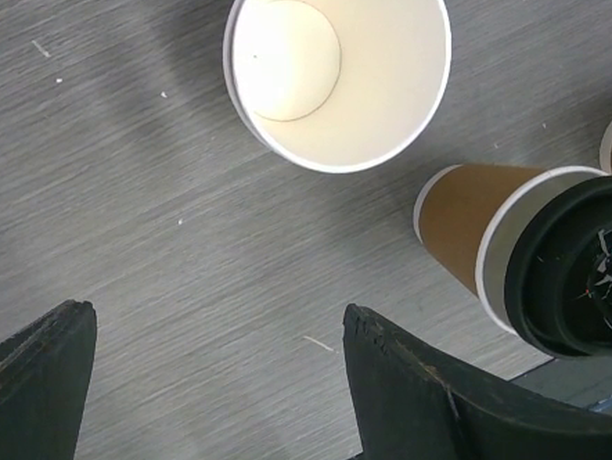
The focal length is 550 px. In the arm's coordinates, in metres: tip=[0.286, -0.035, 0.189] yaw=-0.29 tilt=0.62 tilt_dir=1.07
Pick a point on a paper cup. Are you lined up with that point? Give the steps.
Paper cup: pixel (337, 45)
Where the gripper would land if lowered vertically: (175, 196)
Gap right in the image ≈ 0.086 m
Gap up in the image ≈ 0.083 m
Image right, in the arm's axes = (cos(yaw), sin(yaw)) = (cos(-0.29), sin(-0.29)) = (0.958, -0.286)
Image up, in the arm's axes = (-sin(yaw), cos(yaw)) = (0.286, 0.958)
Move = gap right × image right + gap up × image up = 0.086 × (0.958, -0.286) + 0.083 × (0.286, 0.958) = (0.106, 0.055) m
New position = tip + move = (0.286, -0.035) + (0.106, 0.055) = (0.392, 0.020) m
Distance to move = √(0.106² + 0.055²) = 0.119 m
Lined up (within 0.02 m)? 0.119 ≥ 0.02, so no
